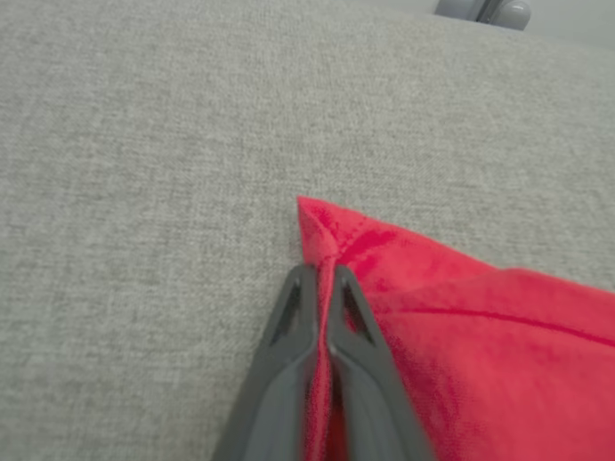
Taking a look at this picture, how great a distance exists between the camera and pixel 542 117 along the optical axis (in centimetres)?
16.1

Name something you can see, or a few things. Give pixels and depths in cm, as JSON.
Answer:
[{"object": "garment", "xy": [562, 377], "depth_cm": 9.5}]

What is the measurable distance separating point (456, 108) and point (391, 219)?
2.49 inches

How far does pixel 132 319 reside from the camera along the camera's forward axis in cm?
9.0

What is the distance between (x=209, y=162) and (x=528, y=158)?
4.07 inches

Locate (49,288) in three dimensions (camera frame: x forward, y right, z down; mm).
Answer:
(92, -53, 12)

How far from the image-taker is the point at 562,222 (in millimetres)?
127

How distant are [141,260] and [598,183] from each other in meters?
0.144

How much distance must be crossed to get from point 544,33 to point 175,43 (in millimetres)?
535

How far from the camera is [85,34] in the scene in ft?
0.478

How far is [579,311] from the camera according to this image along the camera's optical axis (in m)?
0.105

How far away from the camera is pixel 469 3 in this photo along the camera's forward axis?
0.498 m

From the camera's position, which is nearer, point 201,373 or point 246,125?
point 201,373

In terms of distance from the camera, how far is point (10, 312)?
88mm

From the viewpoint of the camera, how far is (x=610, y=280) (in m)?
0.115

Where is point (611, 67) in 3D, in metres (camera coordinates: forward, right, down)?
(0.206, 0.150, -0.081)

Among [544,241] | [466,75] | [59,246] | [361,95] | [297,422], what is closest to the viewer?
[297,422]

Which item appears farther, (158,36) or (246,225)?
(158,36)
